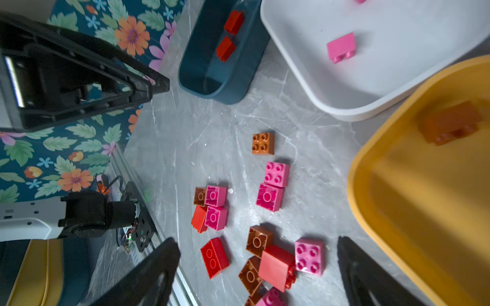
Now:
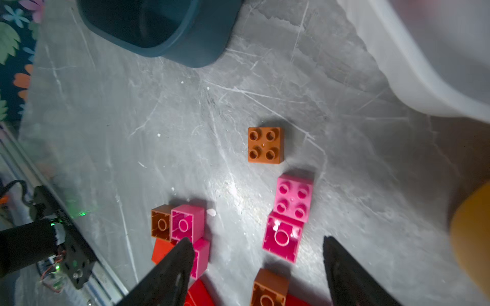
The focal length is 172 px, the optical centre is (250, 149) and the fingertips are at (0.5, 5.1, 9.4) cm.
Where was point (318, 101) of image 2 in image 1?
[292, 119]
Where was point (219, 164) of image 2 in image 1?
[237, 159]
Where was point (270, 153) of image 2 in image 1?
[262, 146]
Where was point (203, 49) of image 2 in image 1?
[233, 94]
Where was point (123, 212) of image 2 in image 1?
[177, 195]
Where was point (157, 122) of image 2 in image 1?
[205, 136]
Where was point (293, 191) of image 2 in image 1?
[274, 167]
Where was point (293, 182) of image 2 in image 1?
[275, 163]
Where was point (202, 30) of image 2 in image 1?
[233, 85]
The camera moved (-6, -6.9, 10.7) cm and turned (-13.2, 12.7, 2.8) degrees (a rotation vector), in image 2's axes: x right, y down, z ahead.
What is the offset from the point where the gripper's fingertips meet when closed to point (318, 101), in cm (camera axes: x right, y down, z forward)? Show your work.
Match in image 1: (292, 119)
Lens distortion: small
Corrected for the turn = (292, 119) rotated by (13.2, -12.7, -2.8) degrees = (252, 76)
Parallax in x = 252 - 318 = -66 px
Pixels from centre = 252 - 250 = 2 px
Depth = (focal length · move right - pixels from centre · move ahead) / parallax = (172 · (-6) - 2 · 10.7) / (-66) = (-1032 - 21.4) / (-66) = -1053.4 / (-66) = 16.0 cm
Right of the camera ≈ 6.2 cm
Down from the camera ≈ -4.1 cm
From the fingertips = (right, down, depth) - fingertips = (6.2, -4.1, 16.0) - (0.5, 5.1, 9.4) = (5.7, -9.2, 6.6) cm
Between the fingers? no
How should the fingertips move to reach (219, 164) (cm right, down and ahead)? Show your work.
Match in image 1: (237, 159)
Lens distortion: small
Corrected for the turn = (237, 159) rotated by (13.2, -12.7, -2.8) degrees = (196, 120)
Parallax in y = 120 - 164 = -44 px
Pixels from centre = 120 - 149 = -29 px
Depth = (focal length · move down - pixels from centre · move ahead) / parallax = (172 · (-6.9) - (-29) · 10.7) / (-44) = (-1186.8 - (-310.3)) / (-44) = -876.5 / (-44) = 19.9 cm
Right of the camera = (x - centre x) · depth / focal length = (219 - 250) · 19.9 / 172 = -3.6 cm
Down from the camera = (y - centre y) · depth / focal length = (164 - 149) · 19.9 / 172 = 1.7 cm
From the fingertips = (right, down, depth) - fingertips = (-3.6, 1.7, 19.9) - (0.5, 5.1, 9.4) = (-4.1, -3.4, 10.5) cm
Between the fingers? no
